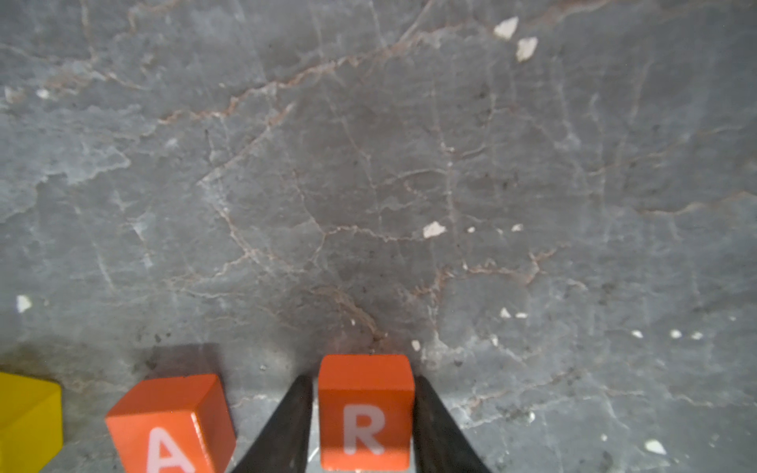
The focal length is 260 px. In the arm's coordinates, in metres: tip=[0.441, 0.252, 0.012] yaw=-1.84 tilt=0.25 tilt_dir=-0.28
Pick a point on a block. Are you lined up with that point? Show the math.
Block: pixel (366, 385)
Spot straight below the gripper: (366, 387)
Error right in the picture ≈ 0.000 m
Error up in the picture ≈ 0.011 m
Picture right, in the arm's axes = (cos(yaw), sin(yaw)) = (cos(-1.84), sin(-1.84)) = (-0.266, -0.964)
Picture up, in the arm's axes = (-sin(yaw), cos(yaw)) = (0.964, -0.266)
Move = error right * picture right + error up * picture up = 0.000 * (-0.266, -0.964) + 0.011 * (0.964, -0.266) = (0.011, -0.003) m
Goal = tip + move = (0.441, 0.252) + (0.011, -0.003) = (0.452, 0.249) m
Distance to move = sqrt(0.011^2 + (-0.003)^2) = 0.011 m
Lined up (within 0.02 m)? 0.011 < 0.02, so yes
